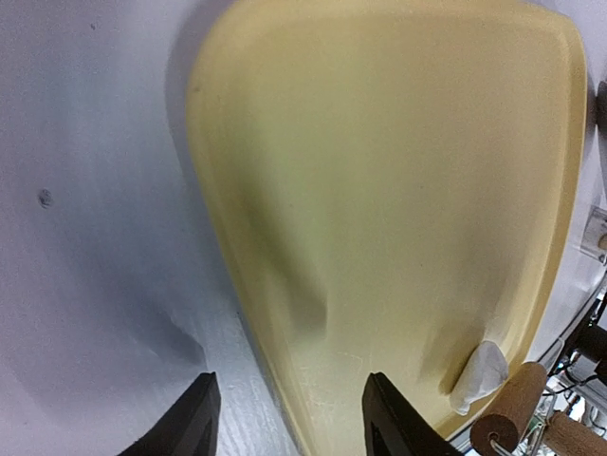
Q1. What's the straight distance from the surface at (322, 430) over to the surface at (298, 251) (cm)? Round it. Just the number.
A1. 11

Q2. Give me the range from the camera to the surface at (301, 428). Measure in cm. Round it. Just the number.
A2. 13

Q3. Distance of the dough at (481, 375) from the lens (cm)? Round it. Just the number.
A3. 17

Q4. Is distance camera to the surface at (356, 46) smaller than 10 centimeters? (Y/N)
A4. Y.

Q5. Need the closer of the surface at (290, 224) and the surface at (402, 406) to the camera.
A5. surface at (402, 406)

